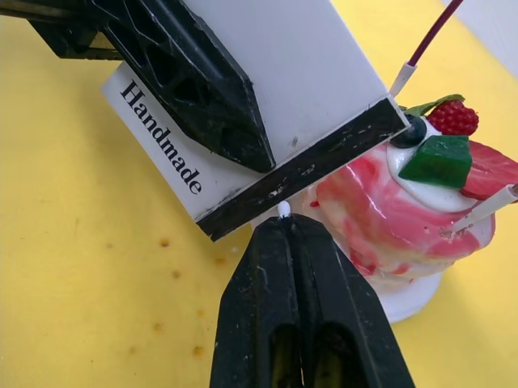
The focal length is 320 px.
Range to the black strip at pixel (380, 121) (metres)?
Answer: About 0.092 m.
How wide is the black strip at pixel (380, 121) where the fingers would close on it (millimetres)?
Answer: About 10 mm.
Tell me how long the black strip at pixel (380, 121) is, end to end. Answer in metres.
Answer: About 0.077 m.
